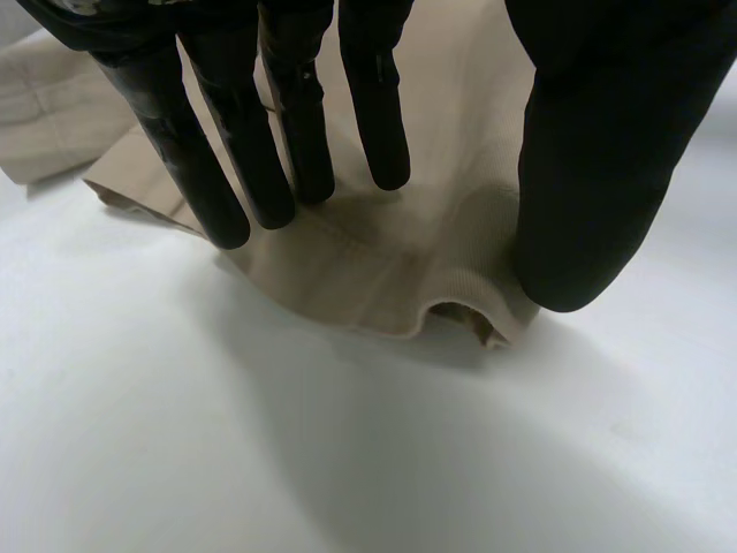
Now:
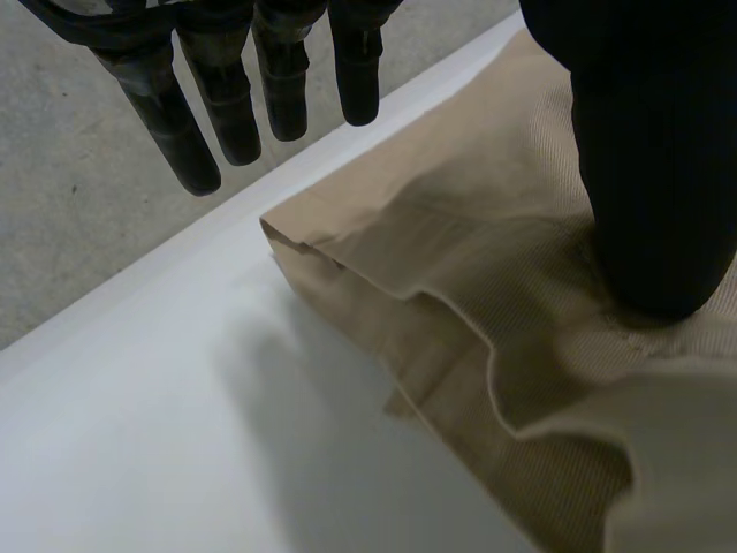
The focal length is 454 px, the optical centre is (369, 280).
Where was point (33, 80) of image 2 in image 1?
out of view
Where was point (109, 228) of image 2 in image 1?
out of view
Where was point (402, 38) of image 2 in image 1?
out of view
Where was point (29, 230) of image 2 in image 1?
out of view
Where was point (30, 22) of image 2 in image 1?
out of view
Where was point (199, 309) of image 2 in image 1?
out of view
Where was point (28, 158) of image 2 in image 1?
out of view
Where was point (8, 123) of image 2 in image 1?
out of view
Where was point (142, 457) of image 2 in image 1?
out of view
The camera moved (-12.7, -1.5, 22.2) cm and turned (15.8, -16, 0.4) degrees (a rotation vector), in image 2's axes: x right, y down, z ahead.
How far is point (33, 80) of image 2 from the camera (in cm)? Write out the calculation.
Same point in image 1: out of view, so can't triangulate
Depth: about 45.6 cm
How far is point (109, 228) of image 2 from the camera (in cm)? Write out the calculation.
Same point in image 1: out of view, so can't triangulate
Depth: about 51.5 cm
